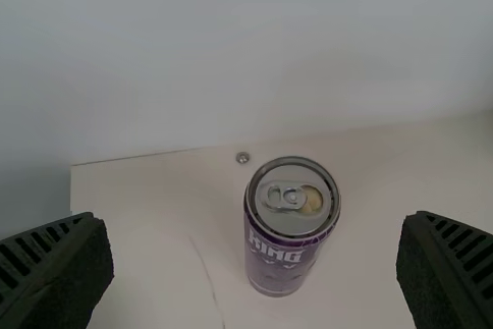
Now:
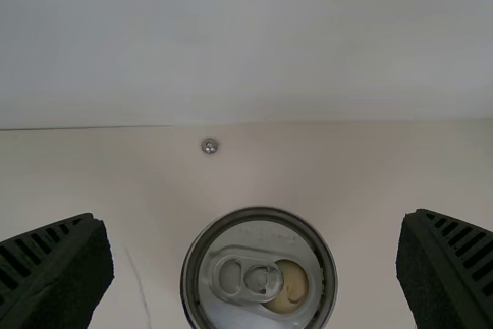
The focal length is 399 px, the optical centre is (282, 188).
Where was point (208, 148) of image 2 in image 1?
[241, 159]
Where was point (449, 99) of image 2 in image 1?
[422, 101]
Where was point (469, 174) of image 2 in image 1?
[449, 158]
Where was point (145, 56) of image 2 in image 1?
[196, 91]
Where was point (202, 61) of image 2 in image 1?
[234, 91]
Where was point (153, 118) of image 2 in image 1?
[199, 141]
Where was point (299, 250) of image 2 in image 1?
[314, 180]
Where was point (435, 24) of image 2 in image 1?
[393, 44]
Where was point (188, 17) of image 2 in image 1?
[225, 60]
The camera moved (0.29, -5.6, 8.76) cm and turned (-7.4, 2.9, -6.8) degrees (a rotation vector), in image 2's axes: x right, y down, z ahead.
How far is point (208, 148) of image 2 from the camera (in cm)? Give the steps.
Same point in image 1: (241, 159)
Lens distortion: small
Corrected for the turn = (241, 159) rotated by (7.4, -2.9, 6.8) degrees = (226, 100)
Parallax in y = 100 - 148 = -48 px
Pixels from centre = 100 - 188 = -88 px
Depth = (focal length * move down - pixels from centre * move ahead) / parallax = (399 * (-5.6) - (-88) * 8.76) / (-48) = (-2234.4 - (-770.88)) / (-48) = -1463.52 / (-48) = 30.5 cm
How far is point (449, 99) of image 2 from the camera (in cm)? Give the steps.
Same point in image 1: (422, 101)
Lens distortion: small
Corrected for the turn = (422, 101) rotated by (7.4, -2.9, 6.8) degrees = (417, 64)
Parallax in y = 64 - 99 = -35 px
Pixels from centre = 64 - 188 = -124 px
Depth = (focal length * move down - pixels from centre * move ahead) / parallax = (399 * (-5.6) - (-124) * 8.76) / (-35) = (-2234.4 - (-1086.24)) / (-35) = -1148.16 / (-35) = 32.8 cm
